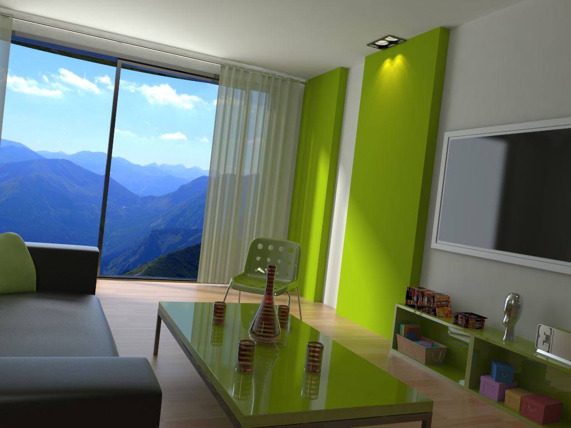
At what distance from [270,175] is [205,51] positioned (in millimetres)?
1603

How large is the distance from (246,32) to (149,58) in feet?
4.62

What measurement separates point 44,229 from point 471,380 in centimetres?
996

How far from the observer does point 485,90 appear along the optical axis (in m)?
3.64

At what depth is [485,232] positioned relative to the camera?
3.48 meters

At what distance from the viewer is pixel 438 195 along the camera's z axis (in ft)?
13.0

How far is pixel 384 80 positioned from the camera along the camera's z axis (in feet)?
15.3

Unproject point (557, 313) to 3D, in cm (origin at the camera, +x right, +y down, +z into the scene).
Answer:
(163, 60, 296)

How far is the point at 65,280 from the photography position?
3153 mm

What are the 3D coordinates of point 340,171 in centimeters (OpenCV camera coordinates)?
(61, -47, 546)

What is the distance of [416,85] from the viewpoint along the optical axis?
4227 mm

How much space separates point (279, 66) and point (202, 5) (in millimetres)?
1731

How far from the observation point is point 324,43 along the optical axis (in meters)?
4.75

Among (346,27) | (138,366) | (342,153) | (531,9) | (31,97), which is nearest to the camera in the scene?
(138,366)

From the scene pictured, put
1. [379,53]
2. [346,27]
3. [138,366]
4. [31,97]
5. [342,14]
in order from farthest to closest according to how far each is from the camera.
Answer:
[31,97], [379,53], [346,27], [342,14], [138,366]

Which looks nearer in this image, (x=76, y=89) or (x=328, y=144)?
(x=328, y=144)

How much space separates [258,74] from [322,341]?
4.01 metres

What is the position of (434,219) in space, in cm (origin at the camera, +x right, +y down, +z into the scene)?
(120, 5, 396)

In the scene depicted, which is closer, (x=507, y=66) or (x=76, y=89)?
(x=507, y=66)

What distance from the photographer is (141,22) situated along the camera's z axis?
15.6 feet

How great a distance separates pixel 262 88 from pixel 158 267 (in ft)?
22.9

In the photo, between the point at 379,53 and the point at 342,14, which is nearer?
the point at 342,14

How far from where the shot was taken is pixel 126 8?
441 cm
